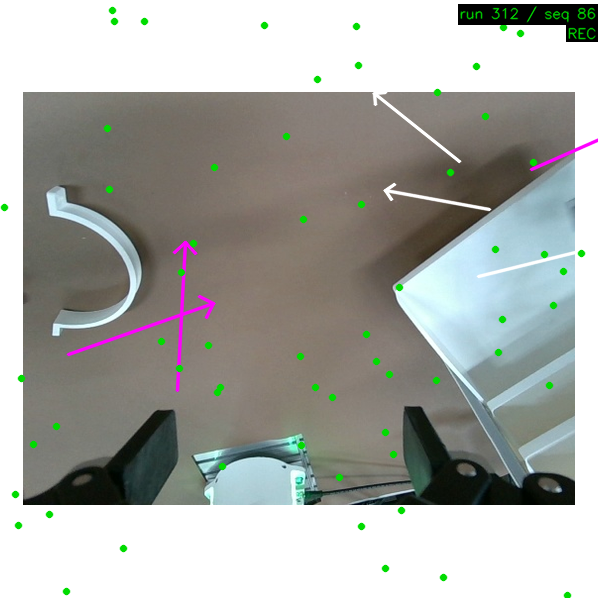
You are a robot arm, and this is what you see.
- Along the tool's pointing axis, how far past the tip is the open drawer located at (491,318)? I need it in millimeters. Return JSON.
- {"result_mm": 317}
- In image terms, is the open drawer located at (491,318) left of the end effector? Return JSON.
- {"result": false}
